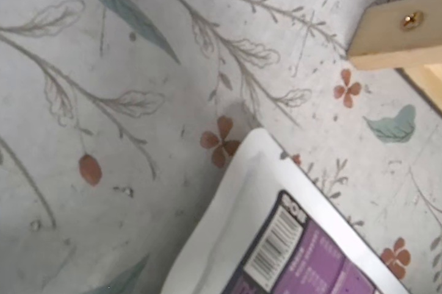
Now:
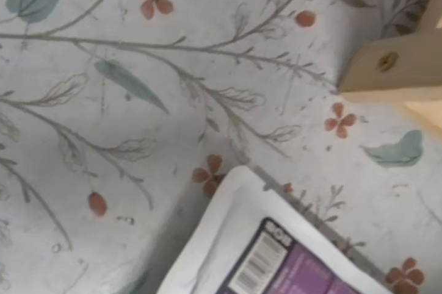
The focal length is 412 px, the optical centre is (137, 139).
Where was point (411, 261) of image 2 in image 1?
[401, 241]
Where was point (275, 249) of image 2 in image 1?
[292, 227]
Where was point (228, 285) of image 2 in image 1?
[244, 268]
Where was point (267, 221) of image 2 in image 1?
[283, 194]
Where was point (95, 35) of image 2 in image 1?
out of view
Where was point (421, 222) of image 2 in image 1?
[411, 201]
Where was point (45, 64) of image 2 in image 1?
out of view
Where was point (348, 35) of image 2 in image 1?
out of view
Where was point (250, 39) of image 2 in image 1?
out of view
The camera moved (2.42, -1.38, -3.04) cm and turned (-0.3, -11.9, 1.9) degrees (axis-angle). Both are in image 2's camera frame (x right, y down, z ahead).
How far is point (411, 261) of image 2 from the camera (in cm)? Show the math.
Same point in image 1: (401, 241)
Lens distortion: small, but non-square pixels can throw off triangulation
Estimated depth ~ 16.6 cm
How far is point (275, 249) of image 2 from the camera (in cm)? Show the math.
Same point in image 1: (292, 227)
Lens distortion: small, but non-square pixels can throw off triangulation
Estimated depth ~ 14.4 cm
